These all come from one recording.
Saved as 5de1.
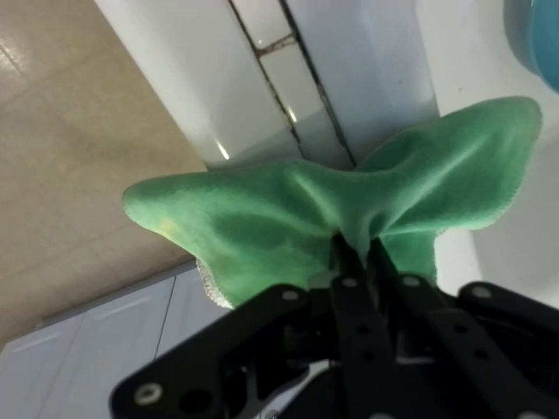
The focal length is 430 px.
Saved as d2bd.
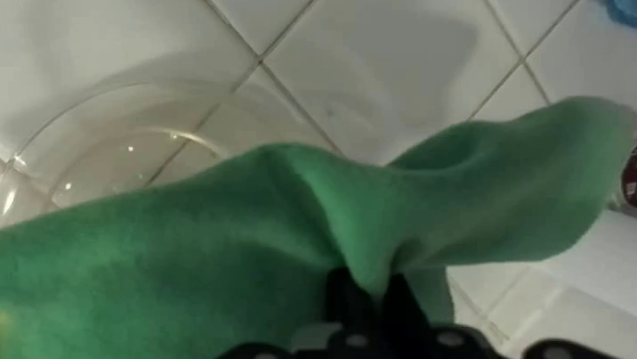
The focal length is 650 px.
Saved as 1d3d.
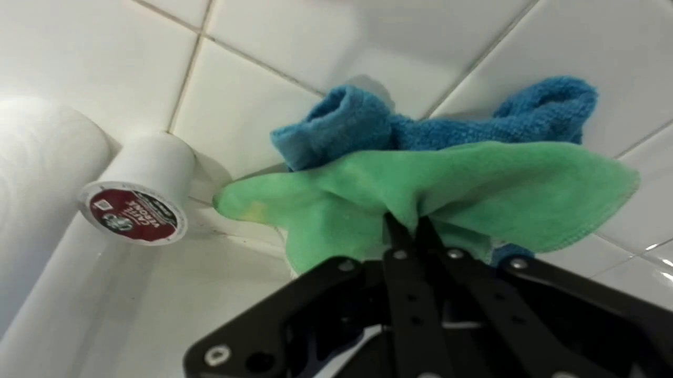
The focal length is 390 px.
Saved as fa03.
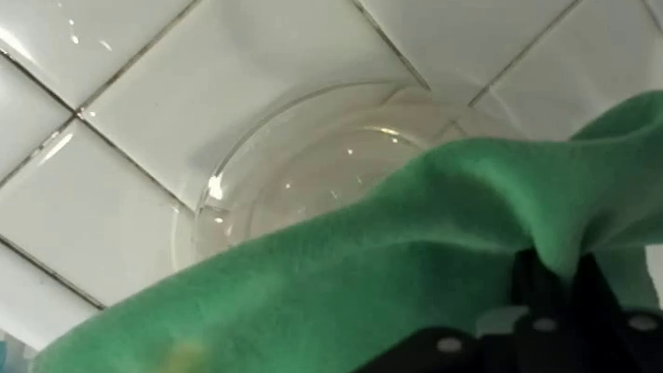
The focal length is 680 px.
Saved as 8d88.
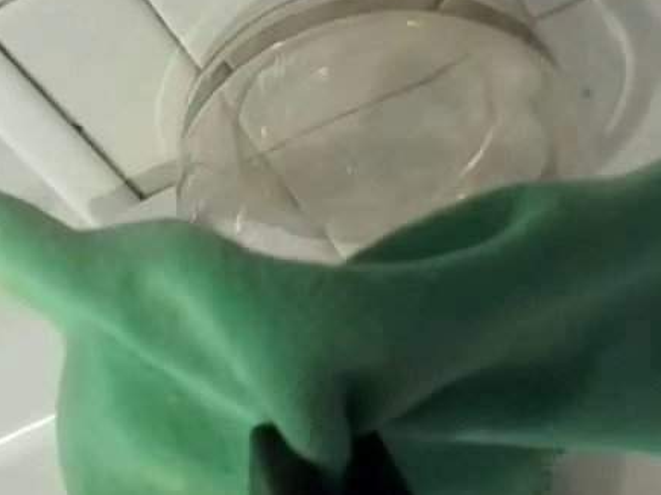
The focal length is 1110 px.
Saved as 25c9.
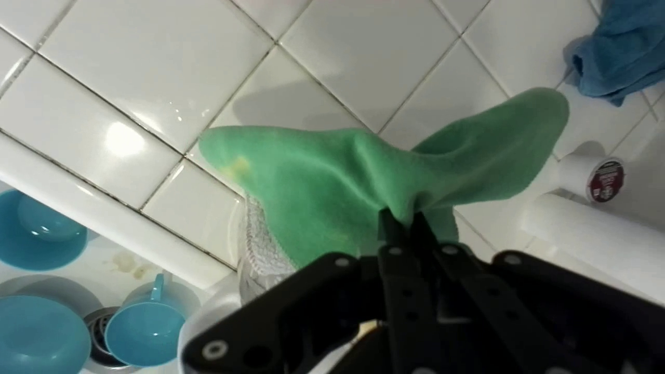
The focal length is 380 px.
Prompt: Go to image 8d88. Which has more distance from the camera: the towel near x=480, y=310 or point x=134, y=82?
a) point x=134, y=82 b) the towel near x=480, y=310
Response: a) point x=134, y=82

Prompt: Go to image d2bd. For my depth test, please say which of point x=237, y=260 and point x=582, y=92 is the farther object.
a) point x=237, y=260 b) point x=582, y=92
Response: b) point x=582, y=92

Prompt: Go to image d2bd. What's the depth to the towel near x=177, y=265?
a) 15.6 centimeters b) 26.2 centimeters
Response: a) 15.6 centimeters

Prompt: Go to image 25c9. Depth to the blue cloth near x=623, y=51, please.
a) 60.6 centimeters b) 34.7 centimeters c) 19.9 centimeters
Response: b) 34.7 centimeters

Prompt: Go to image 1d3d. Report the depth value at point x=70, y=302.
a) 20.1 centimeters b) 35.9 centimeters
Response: a) 20.1 centimeters

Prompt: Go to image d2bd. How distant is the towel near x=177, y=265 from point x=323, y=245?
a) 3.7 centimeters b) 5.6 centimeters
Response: a) 3.7 centimeters

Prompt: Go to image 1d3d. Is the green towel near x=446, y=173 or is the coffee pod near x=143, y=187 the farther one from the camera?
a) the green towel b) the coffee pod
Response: b) the coffee pod

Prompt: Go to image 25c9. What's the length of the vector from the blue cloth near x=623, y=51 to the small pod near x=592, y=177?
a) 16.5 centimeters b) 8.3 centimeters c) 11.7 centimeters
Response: c) 11.7 centimeters

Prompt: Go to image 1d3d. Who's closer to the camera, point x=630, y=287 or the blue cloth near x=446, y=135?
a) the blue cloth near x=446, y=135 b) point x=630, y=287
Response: a) the blue cloth near x=446, y=135

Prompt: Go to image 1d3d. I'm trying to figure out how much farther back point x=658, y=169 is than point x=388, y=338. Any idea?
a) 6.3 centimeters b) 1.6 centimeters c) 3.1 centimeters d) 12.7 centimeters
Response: d) 12.7 centimeters

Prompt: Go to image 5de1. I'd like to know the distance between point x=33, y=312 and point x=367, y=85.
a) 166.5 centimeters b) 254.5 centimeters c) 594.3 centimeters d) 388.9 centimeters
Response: a) 166.5 centimeters

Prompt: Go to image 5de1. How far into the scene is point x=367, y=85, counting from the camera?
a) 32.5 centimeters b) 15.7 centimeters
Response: b) 15.7 centimeters

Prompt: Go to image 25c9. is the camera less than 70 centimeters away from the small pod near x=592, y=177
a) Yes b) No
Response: a) Yes

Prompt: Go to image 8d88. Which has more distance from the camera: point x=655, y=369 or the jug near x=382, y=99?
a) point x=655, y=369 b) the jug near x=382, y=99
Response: b) the jug near x=382, y=99

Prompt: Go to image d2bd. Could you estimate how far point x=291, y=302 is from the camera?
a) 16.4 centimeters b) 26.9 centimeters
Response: a) 16.4 centimeters

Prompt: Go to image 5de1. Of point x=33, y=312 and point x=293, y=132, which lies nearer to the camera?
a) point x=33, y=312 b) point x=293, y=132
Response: b) point x=293, y=132

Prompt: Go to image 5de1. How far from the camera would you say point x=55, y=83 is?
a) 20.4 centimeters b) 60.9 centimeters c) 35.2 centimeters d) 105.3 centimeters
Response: d) 105.3 centimeters

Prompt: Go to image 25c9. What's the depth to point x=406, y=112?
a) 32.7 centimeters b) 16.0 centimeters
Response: a) 32.7 centimeters

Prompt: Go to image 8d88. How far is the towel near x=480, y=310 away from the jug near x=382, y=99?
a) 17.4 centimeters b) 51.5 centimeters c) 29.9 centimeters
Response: c) 29.9 centimeters

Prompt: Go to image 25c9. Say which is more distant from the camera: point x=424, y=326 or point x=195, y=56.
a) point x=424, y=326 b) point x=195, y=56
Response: b) point x=195, y=56

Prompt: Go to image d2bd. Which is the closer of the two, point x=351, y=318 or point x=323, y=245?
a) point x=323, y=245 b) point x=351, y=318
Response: b) point x=351, y=318

